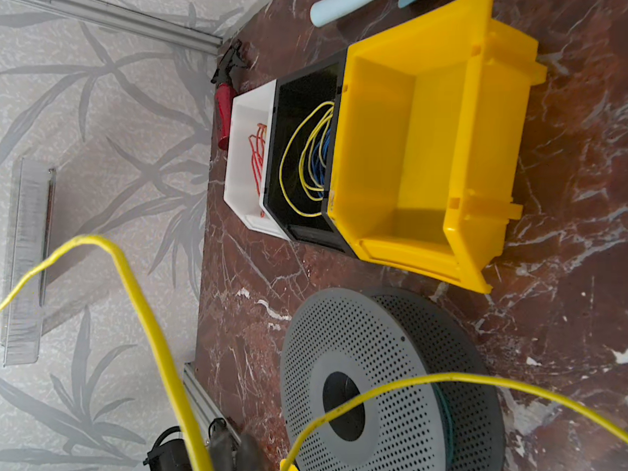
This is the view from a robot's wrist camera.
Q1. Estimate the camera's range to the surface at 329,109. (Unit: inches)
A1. 18.2

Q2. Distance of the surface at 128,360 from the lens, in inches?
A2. 31.3

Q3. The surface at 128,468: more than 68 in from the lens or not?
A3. no

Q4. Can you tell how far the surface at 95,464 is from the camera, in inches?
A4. 30.3

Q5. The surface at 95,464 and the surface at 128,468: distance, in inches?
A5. 3.3

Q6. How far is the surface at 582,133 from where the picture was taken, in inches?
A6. 11.3

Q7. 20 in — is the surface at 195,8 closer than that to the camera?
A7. no

